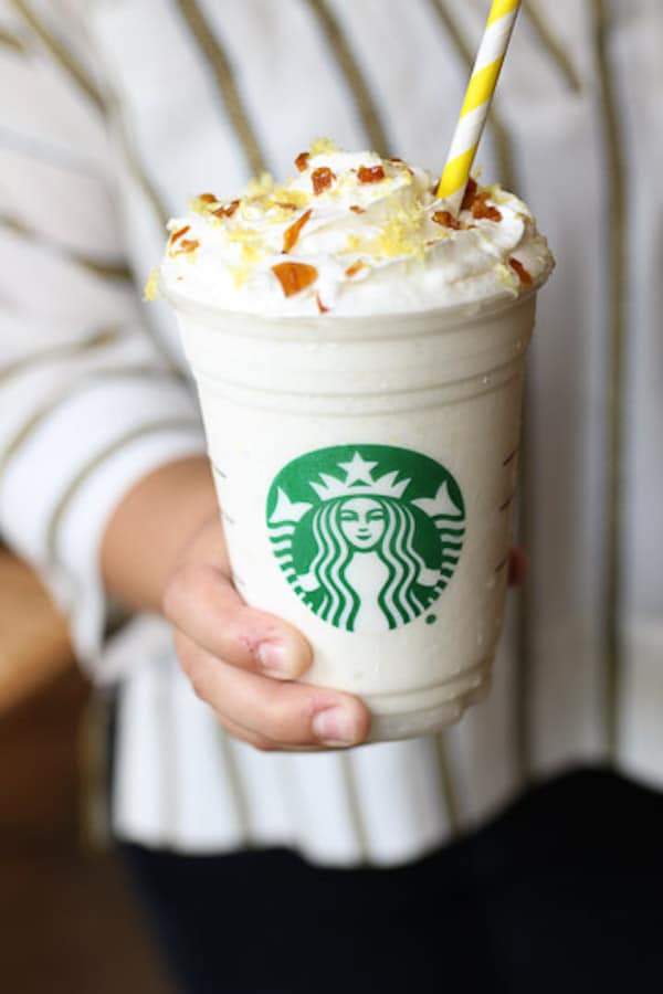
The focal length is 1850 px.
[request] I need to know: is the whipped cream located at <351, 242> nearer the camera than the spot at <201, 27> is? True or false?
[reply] true
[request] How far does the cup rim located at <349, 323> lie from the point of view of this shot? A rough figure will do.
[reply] Depth: 46 cm.
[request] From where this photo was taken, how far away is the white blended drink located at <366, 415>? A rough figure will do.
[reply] I'd say 48 cm.
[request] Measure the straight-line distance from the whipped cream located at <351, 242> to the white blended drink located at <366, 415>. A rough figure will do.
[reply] Approximately 4 cm.
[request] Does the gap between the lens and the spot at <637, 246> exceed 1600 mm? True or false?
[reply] false
